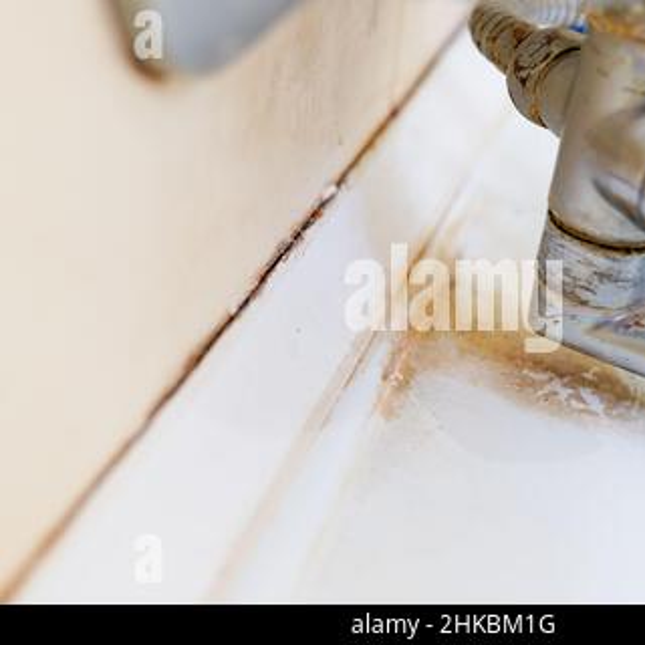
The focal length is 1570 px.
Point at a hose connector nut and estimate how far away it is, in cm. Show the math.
Pixel: (539, 73)
Edges: (529, 119), (551, 29)
Apparent size = √((551 − 529)² + (119 − 29)²) = 93 px
Actual size ≈ 2.3 cm
Depth = focal length × actual size / apparent size = 1570 × 2.3 / 93 = 38.8 cm
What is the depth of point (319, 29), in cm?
39.5
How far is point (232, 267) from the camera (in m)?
0.378
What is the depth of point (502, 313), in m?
0.440
